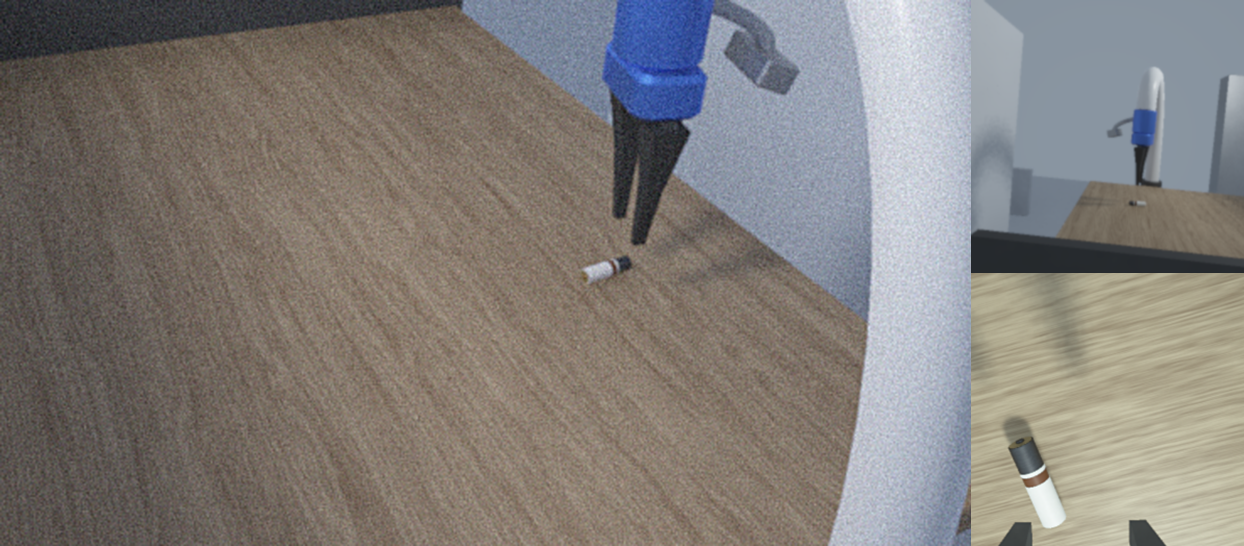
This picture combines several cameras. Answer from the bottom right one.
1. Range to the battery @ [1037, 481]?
20.0 cm
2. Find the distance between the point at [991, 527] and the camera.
22.0 cm
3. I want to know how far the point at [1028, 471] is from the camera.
19.8 cm
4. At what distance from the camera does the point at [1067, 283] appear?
19.0 cm
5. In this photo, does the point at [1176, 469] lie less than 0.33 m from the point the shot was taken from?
yes
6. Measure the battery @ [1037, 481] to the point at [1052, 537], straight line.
4.6 cm
